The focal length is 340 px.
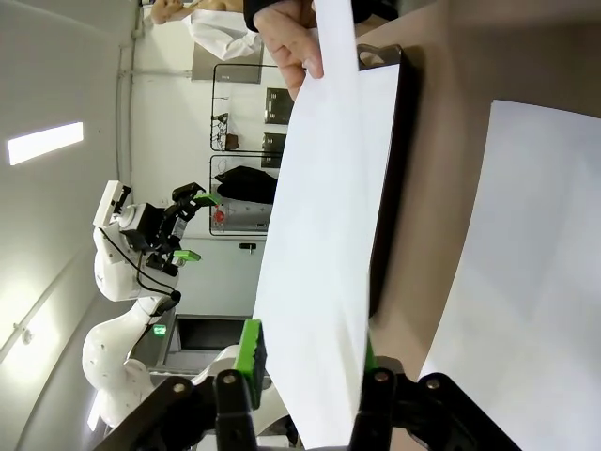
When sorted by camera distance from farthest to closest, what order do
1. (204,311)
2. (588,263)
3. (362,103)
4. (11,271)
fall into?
(204,311), (11,271), (362,103), (588,263)

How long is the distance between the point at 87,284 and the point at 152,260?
3089mm

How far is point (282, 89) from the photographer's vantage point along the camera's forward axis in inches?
143.59

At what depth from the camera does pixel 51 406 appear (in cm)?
202.2

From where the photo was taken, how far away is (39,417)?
184.1cm

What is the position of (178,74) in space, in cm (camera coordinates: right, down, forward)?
(-145.1, -187.3, 351.5)

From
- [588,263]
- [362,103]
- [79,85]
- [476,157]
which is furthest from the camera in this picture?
[79,85]

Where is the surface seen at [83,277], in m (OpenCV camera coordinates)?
(-2.126, 0.427, 2.800)

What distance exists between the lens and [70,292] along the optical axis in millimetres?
2570

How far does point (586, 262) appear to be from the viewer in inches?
5.69

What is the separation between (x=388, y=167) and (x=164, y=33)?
4134 mm

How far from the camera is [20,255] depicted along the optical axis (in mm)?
1888

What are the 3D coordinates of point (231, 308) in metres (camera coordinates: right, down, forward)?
(-1.017, 1.081, 4.744)

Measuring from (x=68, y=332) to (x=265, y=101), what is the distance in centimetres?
319.4

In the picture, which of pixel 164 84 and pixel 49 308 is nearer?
pixel 49 308

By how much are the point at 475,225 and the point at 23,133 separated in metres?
2.838

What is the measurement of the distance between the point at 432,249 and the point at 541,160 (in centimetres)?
16.1

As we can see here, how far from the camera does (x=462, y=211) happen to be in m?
0.277

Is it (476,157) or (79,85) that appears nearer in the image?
(476,157)

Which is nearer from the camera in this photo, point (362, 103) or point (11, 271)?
point (362, 103)

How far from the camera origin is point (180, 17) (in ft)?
5.341

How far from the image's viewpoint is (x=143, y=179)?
390.6cm

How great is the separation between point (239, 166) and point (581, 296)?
3.960 meters
